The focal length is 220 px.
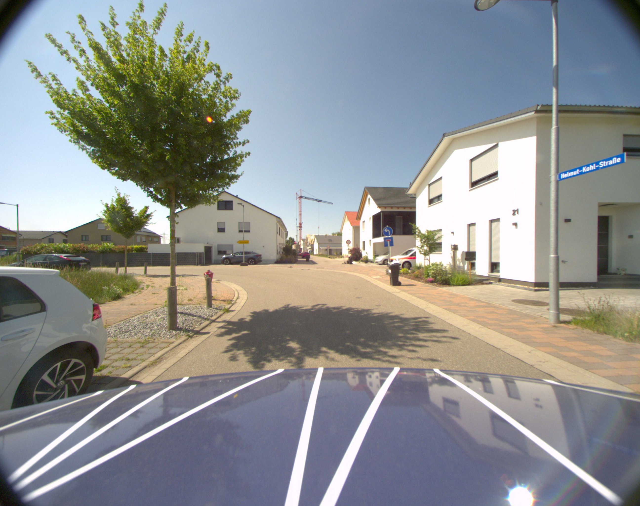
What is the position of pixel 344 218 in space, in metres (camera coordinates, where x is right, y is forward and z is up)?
(4.65, 45.06, 7.41)

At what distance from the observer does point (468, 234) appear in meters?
10.7

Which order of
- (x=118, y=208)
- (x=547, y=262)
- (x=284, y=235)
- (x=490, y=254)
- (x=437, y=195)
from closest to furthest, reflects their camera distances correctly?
(x=547, y=262)
(x=490, y=254)
(x=437, y=195)
(x=118, y=208)
(x=284, y=235)

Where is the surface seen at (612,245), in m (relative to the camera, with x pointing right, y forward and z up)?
(10.86, 8.38, 0.37)

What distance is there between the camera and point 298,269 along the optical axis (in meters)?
20.0

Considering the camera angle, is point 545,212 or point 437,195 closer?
point 545,212

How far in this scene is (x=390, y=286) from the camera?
383 inches

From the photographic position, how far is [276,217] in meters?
29.2

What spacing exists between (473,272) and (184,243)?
30.3 m

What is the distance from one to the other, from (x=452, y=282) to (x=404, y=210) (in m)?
17.2

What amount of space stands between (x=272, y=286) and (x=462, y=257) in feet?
31.5

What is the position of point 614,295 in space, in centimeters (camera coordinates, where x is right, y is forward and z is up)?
(893, 685, -123)

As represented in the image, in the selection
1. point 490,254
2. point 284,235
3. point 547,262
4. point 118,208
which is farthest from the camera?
point 284,235

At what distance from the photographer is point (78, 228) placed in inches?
2024

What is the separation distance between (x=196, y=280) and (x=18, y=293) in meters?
12.9

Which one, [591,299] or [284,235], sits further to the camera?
[284,235]

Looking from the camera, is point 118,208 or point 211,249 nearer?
point 118,208

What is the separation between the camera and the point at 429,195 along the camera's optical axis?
47.5 feet

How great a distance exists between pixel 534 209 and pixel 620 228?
401cm

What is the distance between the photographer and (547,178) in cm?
742

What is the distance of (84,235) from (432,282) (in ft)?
239

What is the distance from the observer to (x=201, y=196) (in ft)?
18.3

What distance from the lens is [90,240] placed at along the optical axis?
170 feet
